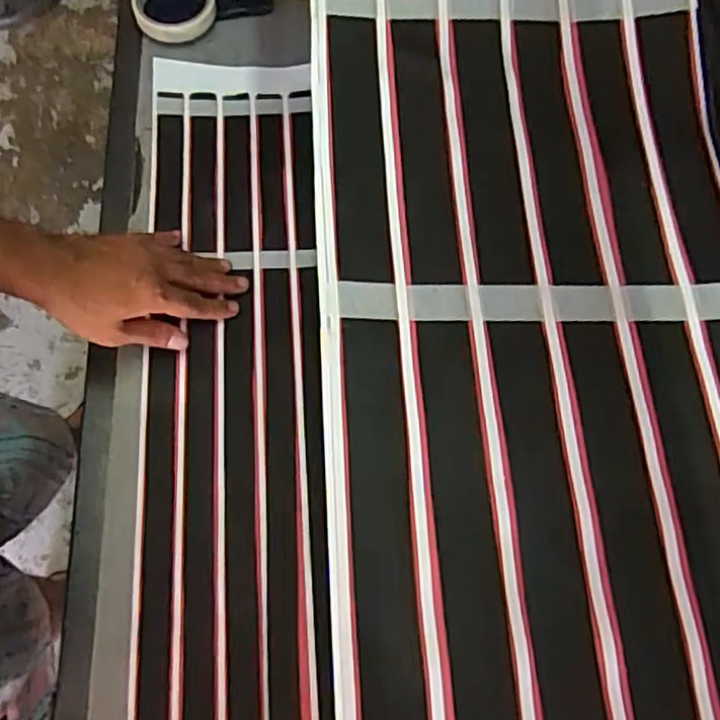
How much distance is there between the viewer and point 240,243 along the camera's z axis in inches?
25.86

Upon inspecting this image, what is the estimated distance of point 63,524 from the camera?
1289mm

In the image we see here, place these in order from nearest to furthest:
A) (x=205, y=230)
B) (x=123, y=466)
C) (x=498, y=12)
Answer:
(x=498, y=12) → (x=123, y=466) → (x=205, y=230)

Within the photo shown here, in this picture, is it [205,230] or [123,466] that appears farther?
[205,230]

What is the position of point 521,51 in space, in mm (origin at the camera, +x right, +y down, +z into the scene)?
(89, -175, 384)

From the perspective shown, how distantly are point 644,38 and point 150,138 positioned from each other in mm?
490

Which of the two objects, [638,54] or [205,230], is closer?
[638,54]

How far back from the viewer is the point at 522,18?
1.255ft

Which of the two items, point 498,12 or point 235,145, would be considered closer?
point 498,12

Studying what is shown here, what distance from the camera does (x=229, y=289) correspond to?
623 millimetres

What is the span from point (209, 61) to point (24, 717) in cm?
67.7

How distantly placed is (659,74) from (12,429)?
0.617m

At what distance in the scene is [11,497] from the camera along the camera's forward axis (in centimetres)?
59.8

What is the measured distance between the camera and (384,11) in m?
0.374

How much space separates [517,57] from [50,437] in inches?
24.00

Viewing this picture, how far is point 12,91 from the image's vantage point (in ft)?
5.270

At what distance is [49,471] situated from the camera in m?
0.709

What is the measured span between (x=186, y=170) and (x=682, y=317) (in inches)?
19.87

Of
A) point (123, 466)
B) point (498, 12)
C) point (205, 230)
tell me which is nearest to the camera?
point (498, 12)

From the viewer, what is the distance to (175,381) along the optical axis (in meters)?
0.617

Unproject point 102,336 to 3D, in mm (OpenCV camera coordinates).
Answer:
(-214, -20, 544)

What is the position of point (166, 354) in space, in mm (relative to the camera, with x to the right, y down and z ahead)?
(-181, -6, 616)

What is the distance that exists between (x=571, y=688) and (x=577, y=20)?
0.350 meters
